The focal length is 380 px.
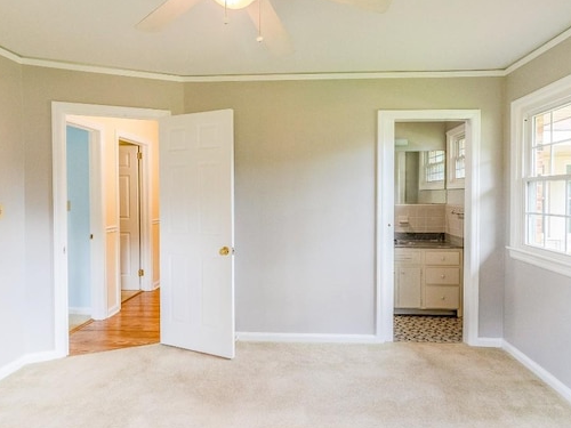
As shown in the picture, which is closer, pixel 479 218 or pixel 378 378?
pixel 378 378

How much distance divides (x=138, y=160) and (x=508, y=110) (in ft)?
14.0

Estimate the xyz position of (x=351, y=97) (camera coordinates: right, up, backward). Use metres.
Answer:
(0.57, 1.01, -3.28)

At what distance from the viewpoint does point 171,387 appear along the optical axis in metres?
2.58

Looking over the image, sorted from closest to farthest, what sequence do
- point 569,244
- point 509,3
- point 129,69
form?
1. point 509,3
2. point 569,244
3. point 129,69

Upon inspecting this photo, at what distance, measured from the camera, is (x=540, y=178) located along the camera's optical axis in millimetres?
2736

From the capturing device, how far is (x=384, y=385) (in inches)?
101

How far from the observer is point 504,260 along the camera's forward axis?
3.18 meters

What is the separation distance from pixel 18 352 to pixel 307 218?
2.46 metres

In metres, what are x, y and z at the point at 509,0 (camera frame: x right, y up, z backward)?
(1.22, 1.16, -2.03)

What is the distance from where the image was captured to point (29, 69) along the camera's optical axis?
296 centimetres

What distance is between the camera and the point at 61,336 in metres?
3.08

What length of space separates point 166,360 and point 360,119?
253 centimetres

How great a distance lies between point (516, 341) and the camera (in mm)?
2999

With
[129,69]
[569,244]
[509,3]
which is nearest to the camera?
[509,3]

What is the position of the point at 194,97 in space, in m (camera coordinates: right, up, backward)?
(-0.80, 1.03, -3.39)

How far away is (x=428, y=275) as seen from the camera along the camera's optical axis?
4026mm

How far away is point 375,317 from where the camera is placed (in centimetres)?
333

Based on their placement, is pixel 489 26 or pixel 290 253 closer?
pixel 489 26

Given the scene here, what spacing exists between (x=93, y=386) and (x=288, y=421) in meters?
1.38

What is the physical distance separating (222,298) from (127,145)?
3063 millimetres

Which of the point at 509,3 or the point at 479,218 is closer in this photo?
the point at 509,3

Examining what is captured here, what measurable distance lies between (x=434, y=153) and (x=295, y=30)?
287 centimetres
